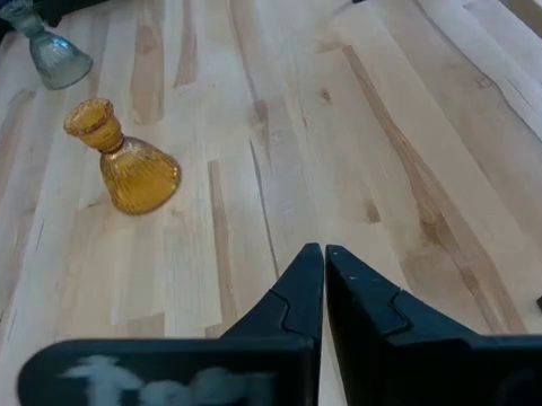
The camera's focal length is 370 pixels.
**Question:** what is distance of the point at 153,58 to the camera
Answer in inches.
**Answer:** Roughly 18.8 inches from the viewpoint.

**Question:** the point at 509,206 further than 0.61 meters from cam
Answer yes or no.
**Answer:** no

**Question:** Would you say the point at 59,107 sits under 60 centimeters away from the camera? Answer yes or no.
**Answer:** yes

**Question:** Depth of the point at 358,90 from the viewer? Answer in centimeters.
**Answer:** The point at 358,90 sits about 35.9 centimeters away.

